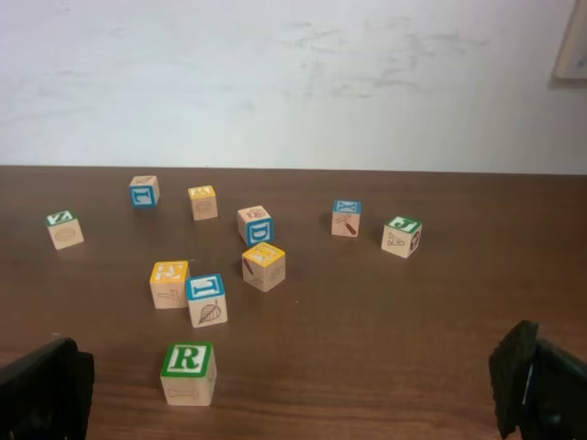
Question: How far away from the viewer does the spot at pixel (84, 144) sit? (in cm)
Answer: approx. 61.5 centimeters

Question: what depth is the spot at pixel (114, 152) at
(in cm)
Answer: approx. 62.0 centimeters

Question: What distance is there between the spot at pixel (415, 73) and the spot at pixel (263, 249)? (in cm)
Answer: approx. 34.6 centimeters

Question: From the camera's point of view, is the spot at pixel (438, 268) more than 20 centimeters away? Answer yes or no.
Answer: yes

Question: Depth reading at the spot at pixel (121, 116)? (in cm)
Answer: approx. 59.0 centimeters

Question: Is the camera more than 100 centimeters away from the spot at pixel (415, 73)? Answer yes or no.
Answer: no

Question: Depth of the spot at pixel (511, 188) from the viewer? (in cm)
Answer: approx. 57.1 centimeters

